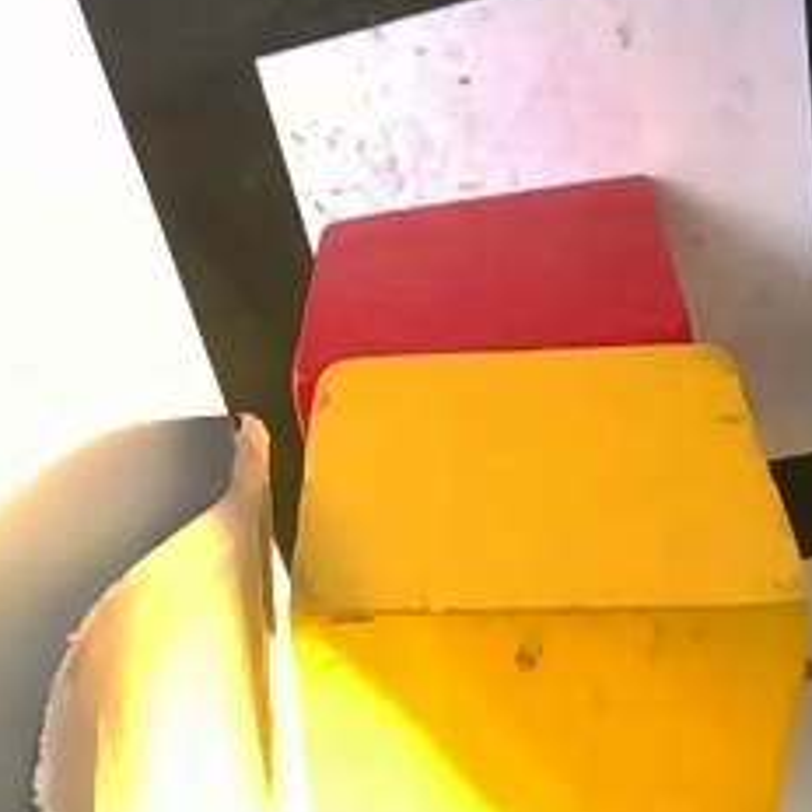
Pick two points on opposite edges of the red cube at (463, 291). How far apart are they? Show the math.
Real span ≈ 4.1 cm
Opposite edges: (302, 326), (668, 248)
Span in the image = √((668 - 302)² + (326 - 248)²) = 374 px
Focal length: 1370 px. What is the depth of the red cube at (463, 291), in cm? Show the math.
Depth = focal length · real span / span in the image = 1370 · 4.1 / 374 = 15.0 cm
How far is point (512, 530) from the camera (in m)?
0.11
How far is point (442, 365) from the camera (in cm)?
13.5
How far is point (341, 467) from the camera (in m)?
0.12
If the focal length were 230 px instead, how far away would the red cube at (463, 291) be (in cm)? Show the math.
Depth = focal length · real span / span in the image = 230 · 4.1 / 374 = 2.5 cm
